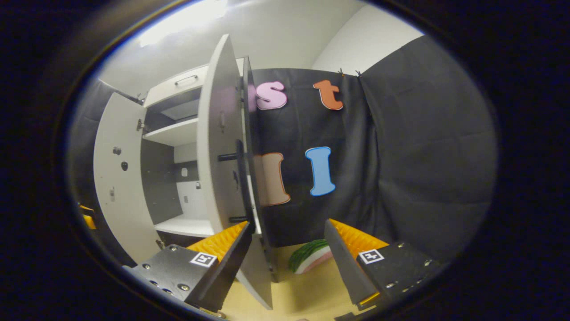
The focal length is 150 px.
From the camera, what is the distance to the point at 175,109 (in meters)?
0.504

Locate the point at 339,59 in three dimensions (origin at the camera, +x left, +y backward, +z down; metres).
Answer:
(-0.604, -1.125, -1.330)

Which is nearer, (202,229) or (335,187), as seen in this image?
(202,229)

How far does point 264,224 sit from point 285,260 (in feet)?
1.481

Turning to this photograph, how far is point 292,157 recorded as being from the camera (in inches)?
30.03

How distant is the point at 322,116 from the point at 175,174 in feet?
3.114

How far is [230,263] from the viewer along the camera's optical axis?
7.4cm

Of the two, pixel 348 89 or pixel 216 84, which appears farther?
pixel 348 89

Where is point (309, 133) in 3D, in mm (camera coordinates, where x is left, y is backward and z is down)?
(-133, -783, -193)

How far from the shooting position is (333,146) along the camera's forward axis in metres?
0.798

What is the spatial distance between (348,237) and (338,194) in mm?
743

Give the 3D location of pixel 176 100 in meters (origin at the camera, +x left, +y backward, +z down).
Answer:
(0.480, -0.432, -0.315)

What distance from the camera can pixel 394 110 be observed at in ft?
2.140

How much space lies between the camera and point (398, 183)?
0.676m

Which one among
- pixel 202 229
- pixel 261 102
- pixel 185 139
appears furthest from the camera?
pixel 261 102

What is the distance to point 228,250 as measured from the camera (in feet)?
0.278

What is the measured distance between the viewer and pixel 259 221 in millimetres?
378

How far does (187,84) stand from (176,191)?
2.059ft

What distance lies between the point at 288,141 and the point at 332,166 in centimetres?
29.8

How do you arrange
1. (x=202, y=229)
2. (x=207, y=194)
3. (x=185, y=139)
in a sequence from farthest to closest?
(x=185, y=139) > (x=202, y=229) > (x=207, y=194)

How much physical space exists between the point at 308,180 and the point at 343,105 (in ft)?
1.988

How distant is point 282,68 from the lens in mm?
810

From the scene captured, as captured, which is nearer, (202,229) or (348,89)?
(202,229)
